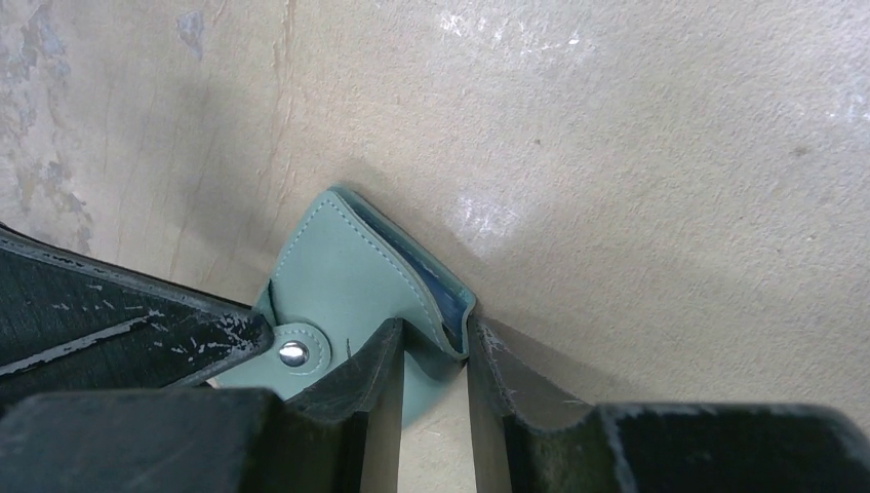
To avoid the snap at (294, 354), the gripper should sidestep right.
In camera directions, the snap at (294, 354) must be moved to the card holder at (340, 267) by 19 millimeters to the right, 32 millimeters up and 9 millimeters back.
